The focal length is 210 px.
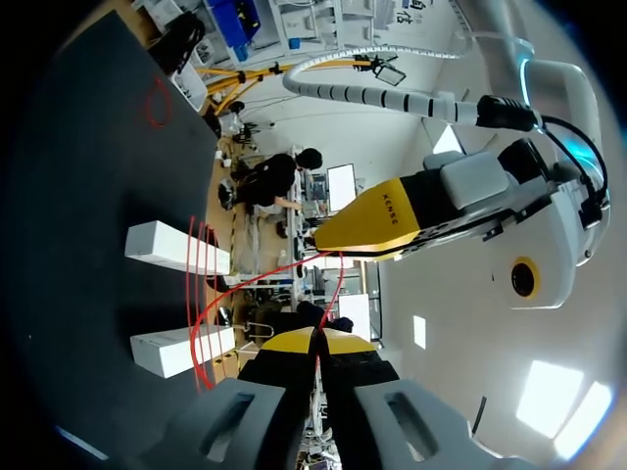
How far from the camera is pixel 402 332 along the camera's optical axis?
429.3cm

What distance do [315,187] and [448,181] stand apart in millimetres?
2683

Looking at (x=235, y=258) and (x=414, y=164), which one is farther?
(x=414, y=164)

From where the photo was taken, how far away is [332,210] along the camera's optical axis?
8.462ft

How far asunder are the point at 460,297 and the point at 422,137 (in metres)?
2.38

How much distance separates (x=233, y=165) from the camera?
7.413 ft

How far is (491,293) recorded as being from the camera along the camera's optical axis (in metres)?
1.44

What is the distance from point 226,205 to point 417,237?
2.29 meters

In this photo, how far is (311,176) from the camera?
2.62 meters

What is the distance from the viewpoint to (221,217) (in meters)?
2.03

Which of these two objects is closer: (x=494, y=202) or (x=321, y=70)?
(x=494, y=202)

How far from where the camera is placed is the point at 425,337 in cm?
300.0

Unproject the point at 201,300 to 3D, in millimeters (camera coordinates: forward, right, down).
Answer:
(522, -347, 178)

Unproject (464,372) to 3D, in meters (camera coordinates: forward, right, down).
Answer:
(1.640, 1.779, 1.616)

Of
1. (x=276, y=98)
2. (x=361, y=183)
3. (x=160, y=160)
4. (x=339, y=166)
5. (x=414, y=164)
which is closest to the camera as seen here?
(x=160, y=160)

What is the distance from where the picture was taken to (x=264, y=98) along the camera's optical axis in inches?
81.38

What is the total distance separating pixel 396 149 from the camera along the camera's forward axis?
3329mm

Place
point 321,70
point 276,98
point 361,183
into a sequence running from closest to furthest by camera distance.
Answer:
1. point 321,70
2. point 276,98
3. point 361,183

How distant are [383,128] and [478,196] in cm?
336.3

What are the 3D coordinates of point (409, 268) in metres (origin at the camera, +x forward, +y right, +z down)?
(3.902, 1.862, 0.590)

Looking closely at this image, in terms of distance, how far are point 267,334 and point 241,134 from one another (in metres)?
2.36

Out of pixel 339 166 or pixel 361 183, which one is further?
pixel 361 183

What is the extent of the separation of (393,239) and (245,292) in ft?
8.65
